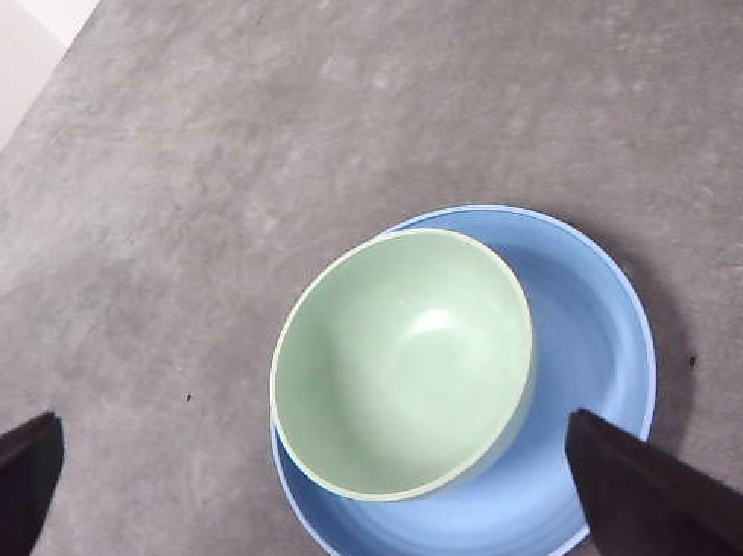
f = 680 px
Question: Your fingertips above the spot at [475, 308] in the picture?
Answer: No.

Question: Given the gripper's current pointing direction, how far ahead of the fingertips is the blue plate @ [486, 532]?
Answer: Counting only the direction the gripper points, the blue plate @ [486, 532] is ahead of the jaw tips by 14.5 centimetres.

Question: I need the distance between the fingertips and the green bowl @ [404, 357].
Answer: From the end effector fingertips to the green bowl @ [404, 357] it is 26.2 centimetres.

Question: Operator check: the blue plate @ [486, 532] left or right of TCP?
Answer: Relative to the gripper, the blue plate @ [486, 532] is on the right.

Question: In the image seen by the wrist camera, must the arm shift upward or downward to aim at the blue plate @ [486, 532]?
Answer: In my own camera frame, to point at the blue plate @ [486, 532] I have to go down.

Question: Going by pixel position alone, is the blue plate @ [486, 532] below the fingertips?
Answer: Yes.

